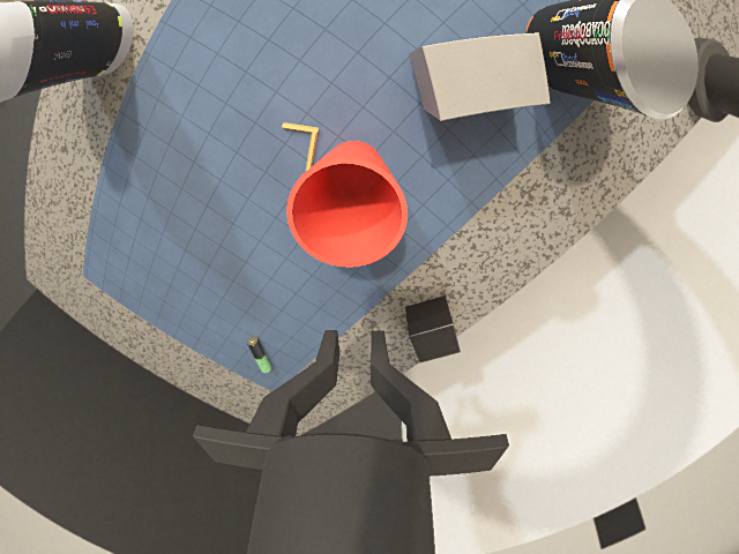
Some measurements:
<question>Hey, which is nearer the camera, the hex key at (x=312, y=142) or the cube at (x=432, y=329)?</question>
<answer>the hex key</answer>
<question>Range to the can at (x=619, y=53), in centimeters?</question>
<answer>about 9.4 centimeters</answer>
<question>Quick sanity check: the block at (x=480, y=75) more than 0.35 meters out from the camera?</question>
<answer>no</answer>
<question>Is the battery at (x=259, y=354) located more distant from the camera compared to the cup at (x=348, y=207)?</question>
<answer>yes</answer>
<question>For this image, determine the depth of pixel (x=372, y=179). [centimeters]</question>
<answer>about 24.4 centimeters</answer>
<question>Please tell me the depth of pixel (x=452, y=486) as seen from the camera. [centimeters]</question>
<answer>about 53.5 centimeters</answer>
